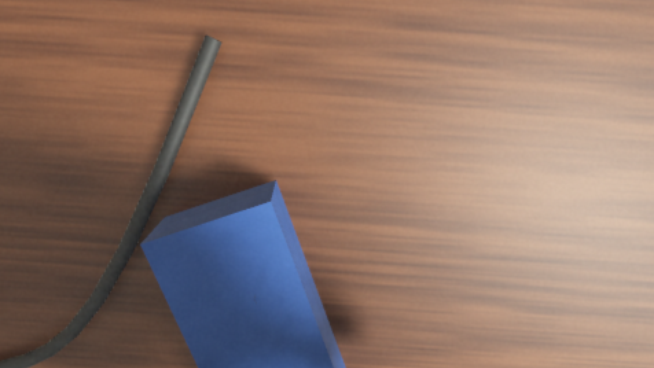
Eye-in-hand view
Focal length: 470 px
- the block at pixel (254,319) vs the point at (30,334) farther: point at (30,334)
- estimated depth of the point at (191,208) (mm): 135
- depth reading for the point at (360,62) (mm): 127
- spatial distance the block at pixel (254,319) to the point at (191,208) (mm): 38
